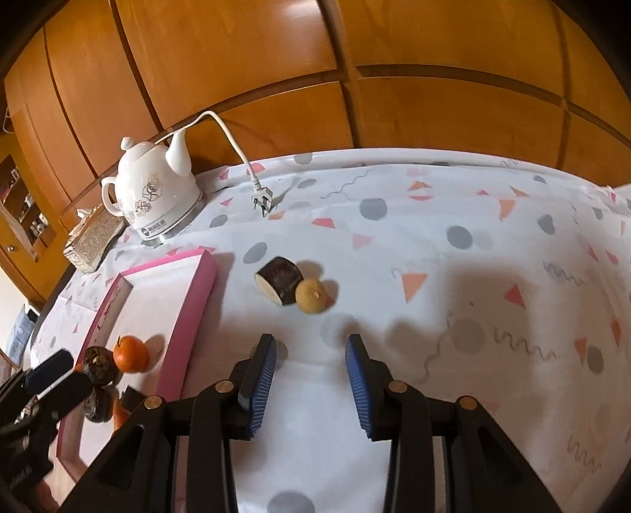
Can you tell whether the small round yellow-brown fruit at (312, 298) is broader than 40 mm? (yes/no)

no

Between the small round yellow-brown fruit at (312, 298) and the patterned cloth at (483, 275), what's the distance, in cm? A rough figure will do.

16

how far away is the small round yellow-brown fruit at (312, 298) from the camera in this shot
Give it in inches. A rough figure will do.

7

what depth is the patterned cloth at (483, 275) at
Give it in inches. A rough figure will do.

7

